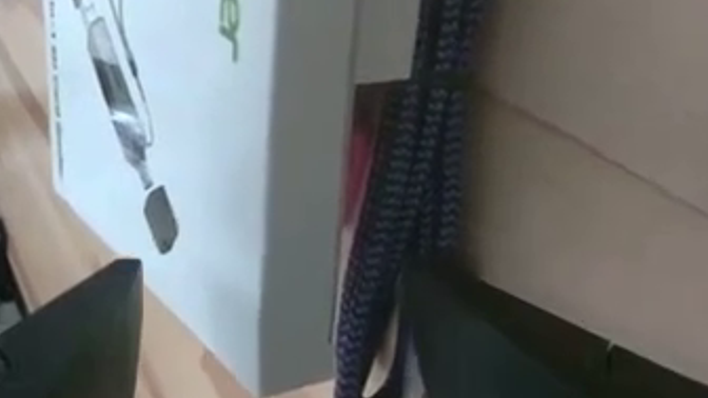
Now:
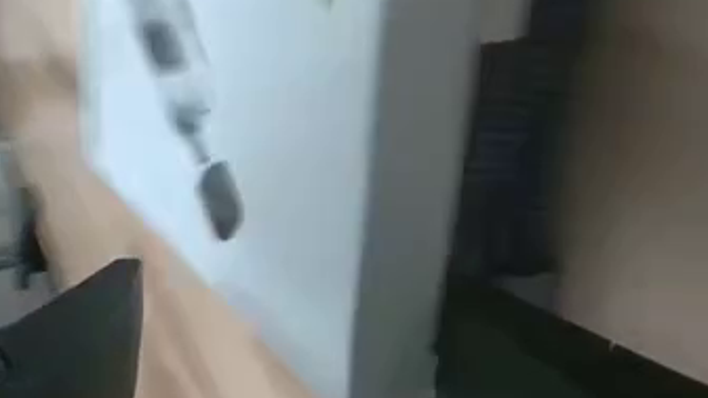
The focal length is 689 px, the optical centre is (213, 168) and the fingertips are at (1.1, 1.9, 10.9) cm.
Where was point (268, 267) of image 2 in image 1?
[203, 274]
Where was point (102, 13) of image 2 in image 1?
[65, 59]
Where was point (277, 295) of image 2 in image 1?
[211, 299]
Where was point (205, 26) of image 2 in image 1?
[144, 76]
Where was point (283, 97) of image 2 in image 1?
[214, 132]
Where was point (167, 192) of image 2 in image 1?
[120, 212]
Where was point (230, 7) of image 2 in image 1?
[166, 62]
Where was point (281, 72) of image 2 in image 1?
[212, 112]
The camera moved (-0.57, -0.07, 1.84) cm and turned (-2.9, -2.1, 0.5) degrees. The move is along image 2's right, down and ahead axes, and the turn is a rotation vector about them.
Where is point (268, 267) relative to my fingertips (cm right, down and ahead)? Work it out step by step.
Same point in image 1: (203, 274)
Lens distortion: small
Without the rotation = (203, 274) rotated by (2.9, 2.1, -0.5) degrees = (229, 239)
Disparity in x = 229 - 268 = -39 px
Pixels from centre = 229 - 213 = 16 px
Depth = (focal length * move right - pixels from centre * move ahead) / disparity = (689 * (-0.57) - 16 * 1.84) / (-39) = (-392.73 - 29.44) / (-39) = -422.17 / (-39) = 10.8 cm
Right of the camera = (x - centre x) * depth / focal length = (268 - 213) * 10.8 / 689 = 0.9 cm
Down from the camera = (y - centre y) * depth / focal length = (267 - 168) * 10.8 / 689 = 1.6 cm
Offset = (right, down, depth) - fingertips = (0.9, 1.6, 10.8) - (1.1, 1.9, 10.9) = (-0.2, -0.3, -0.1) cm
Would closing now pinch that exact spot? yes
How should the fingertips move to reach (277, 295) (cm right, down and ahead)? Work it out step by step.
Same point in image 1: (211, 299)
Lens distortion: small
Without the rotation = (211, 299) rotated by (2.9, 2.1, -0.5) degrees = (237, 263)
Disparity in x = 237 - 277 = -40 px
Pixels from centre = 237 - 213 = 24 px
Depth = (focal length * move right - pixels from centre * move ahead) / disparity = (689 * (-0.57) - 24 * 1.84) / (-40) = (-392.73 - 44.16) / (-40) = -436.89 / (-40) = 10.9 cm
Right of the camera = (x - centre x) * depth / focal length = (277 - 213) * 10.9 / 689 = 1.0 cm
Down from the camera = (y - centre y) * depth / focal length = (295 - 168) * 10.9 / 689 = 2.0 cm
Offset = (right, down, depth) - fingertips = (1.0, 2.0, 10.9) - (1.1, 1.9, 10.9) = (-0.1, 0.1, 0.0) cm
Would closing now pinch that exact spot? yes
